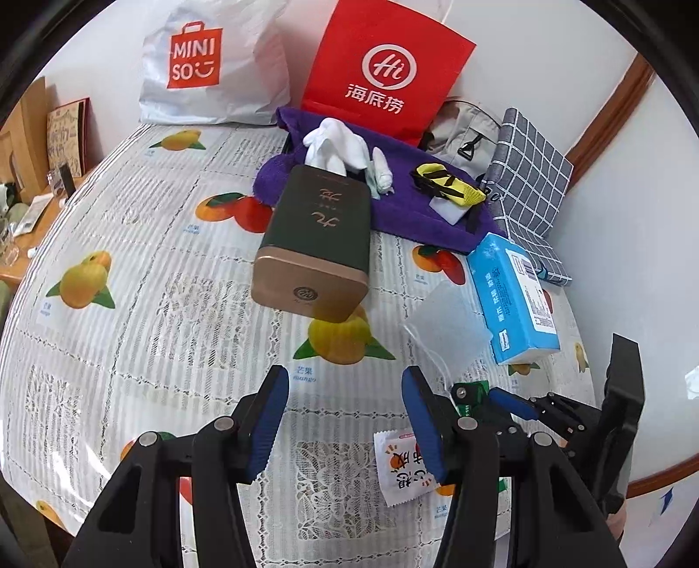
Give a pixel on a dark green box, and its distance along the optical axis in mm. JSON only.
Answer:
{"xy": [319, 236], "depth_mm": 182}

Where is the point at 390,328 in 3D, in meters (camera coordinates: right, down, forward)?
(0.042, 0.023, 0.243)

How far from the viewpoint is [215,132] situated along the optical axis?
0.302 meters

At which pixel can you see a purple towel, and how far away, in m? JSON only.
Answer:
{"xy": [406, 210], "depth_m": 0.284}

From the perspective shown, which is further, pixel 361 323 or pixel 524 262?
pixel 524 262

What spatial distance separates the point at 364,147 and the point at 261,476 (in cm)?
35.6

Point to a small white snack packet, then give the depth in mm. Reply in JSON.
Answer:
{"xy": [404, 468], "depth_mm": 176}

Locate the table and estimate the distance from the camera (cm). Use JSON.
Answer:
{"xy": [131, 306], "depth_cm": 16.5}

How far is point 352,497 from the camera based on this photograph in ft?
0.520

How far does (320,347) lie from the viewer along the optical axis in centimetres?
21.0

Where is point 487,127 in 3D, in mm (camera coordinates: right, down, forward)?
(271, -334, 375)

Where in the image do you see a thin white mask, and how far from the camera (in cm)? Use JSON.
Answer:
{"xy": [450, 319], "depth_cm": 27.5}

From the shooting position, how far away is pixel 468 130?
39.7cm

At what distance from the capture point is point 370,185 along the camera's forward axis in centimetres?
30.3

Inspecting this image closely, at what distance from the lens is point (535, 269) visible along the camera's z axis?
15.22 inches

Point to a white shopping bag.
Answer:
(210, 66)

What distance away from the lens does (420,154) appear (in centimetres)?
40.8

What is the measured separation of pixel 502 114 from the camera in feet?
1.372

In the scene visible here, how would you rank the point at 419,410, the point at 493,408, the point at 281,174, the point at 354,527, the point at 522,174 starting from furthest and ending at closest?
the point at 522,174, the point at 281,174, the point at 493,408, the point at 354,527, the point at 419,410

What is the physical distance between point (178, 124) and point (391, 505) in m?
0.539

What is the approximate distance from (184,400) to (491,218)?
463 mm

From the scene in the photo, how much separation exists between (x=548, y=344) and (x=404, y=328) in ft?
0.576
